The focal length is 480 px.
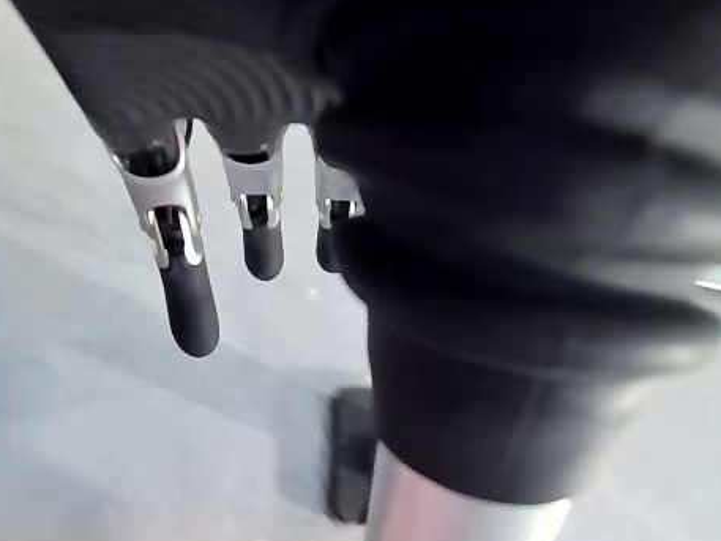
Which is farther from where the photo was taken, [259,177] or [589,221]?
[259,177]

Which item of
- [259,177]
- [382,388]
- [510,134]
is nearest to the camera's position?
[510,134]

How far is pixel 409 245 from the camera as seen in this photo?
0.065 m

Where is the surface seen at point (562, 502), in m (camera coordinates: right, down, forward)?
(0.032, 0.037, 0.074)

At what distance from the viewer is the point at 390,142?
0.206ft

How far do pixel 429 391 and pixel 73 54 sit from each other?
0.230 feet

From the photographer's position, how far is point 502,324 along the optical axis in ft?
0.202

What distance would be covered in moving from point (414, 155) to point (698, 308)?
43mm

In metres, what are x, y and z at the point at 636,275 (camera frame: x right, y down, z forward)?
(0.034, 0.001, 0.062)

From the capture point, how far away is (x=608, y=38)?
49 mm

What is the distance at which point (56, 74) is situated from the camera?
22.0cm

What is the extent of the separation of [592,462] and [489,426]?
0.020m

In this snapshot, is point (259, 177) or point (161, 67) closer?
point (161, 67)

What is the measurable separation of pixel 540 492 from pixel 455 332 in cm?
3.1

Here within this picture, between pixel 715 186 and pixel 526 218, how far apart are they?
21 millimetres

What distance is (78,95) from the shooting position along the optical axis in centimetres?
8.0

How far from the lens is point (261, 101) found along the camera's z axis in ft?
0.257

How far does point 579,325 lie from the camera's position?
0.203ft

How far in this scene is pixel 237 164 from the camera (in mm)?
136

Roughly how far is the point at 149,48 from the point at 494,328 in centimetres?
6.1

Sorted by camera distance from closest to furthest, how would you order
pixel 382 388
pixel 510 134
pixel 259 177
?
pixel 510 134, pixel 382 388, pixel 259 177

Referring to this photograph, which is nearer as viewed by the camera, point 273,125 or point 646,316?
point 646,316

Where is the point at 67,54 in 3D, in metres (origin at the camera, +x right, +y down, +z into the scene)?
(-0.042, -0.031, 0.070)
